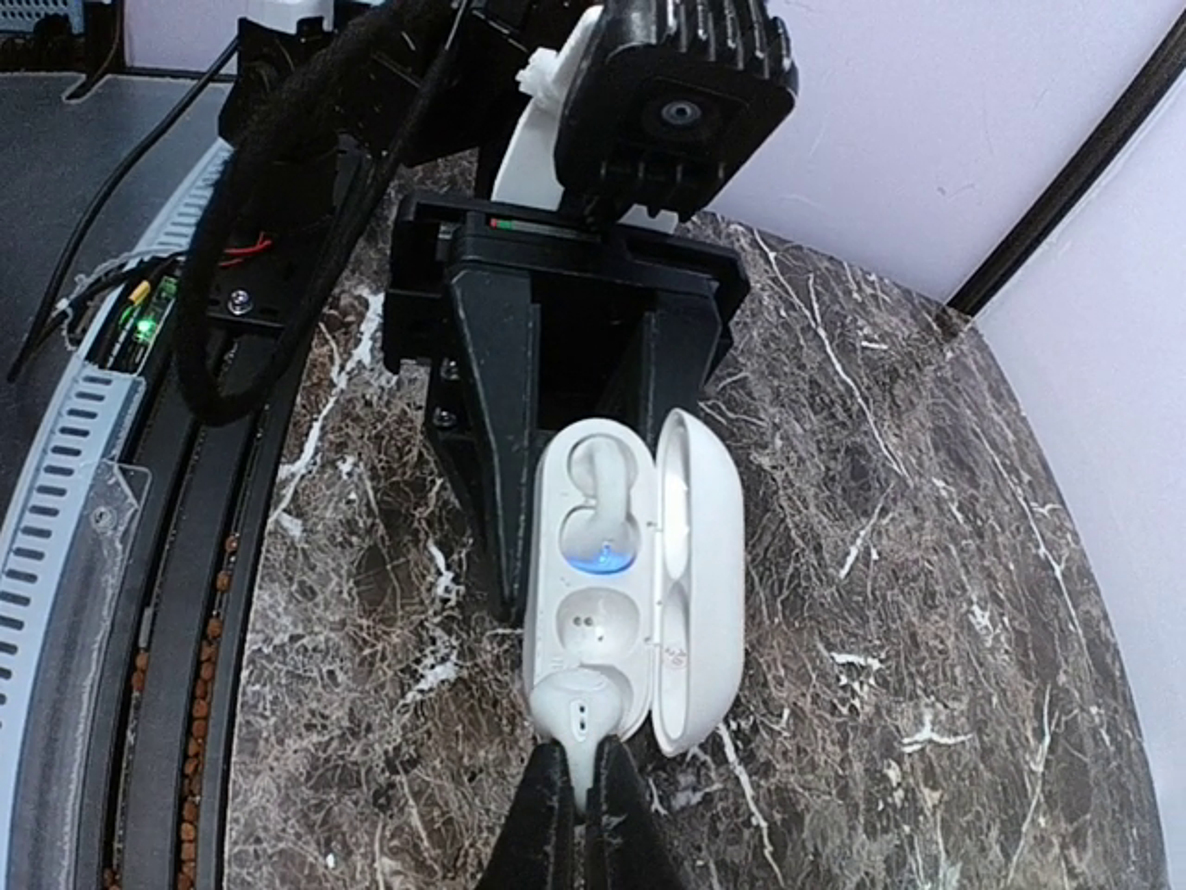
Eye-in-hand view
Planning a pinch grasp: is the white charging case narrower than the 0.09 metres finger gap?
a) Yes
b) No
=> a
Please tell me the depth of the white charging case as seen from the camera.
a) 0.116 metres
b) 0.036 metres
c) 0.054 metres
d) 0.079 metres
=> a
